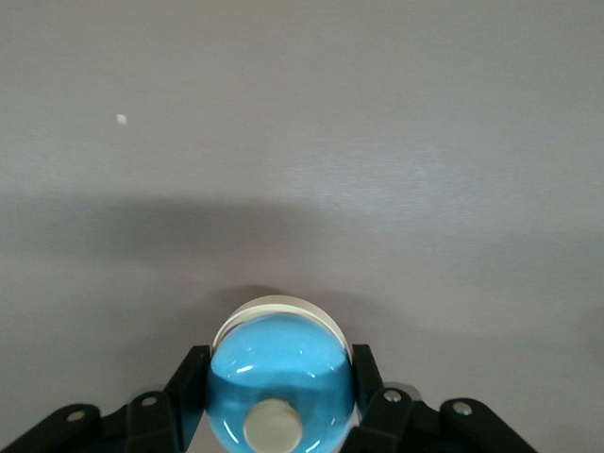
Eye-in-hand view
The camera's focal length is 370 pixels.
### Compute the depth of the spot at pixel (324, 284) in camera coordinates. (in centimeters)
It's roughly 18.9 cm from the lens.

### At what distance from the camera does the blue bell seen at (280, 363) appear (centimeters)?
The blue bell seen at (280, 363) sits about 12.6 cm away.

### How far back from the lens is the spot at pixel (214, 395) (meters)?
The camera is 0.130 m from the spot at pixel (214, 395).

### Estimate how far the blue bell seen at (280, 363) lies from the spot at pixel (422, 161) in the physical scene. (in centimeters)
That's roughly 12.2 cm.

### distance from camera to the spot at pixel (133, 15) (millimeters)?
It's 181 mm away.

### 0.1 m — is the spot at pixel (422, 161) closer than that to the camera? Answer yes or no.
no

